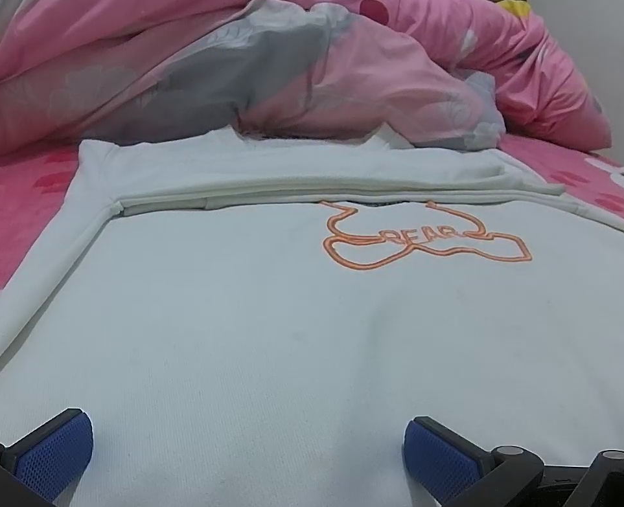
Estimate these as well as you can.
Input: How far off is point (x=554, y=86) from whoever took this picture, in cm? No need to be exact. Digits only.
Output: 81
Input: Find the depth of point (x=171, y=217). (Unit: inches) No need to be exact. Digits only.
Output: 12
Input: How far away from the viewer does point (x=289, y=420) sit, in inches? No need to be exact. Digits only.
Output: 6
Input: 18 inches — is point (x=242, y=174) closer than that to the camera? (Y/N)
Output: Y
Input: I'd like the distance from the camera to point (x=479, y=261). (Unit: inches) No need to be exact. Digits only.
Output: 10
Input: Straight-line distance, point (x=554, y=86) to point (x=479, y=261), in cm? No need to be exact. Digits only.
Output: 74
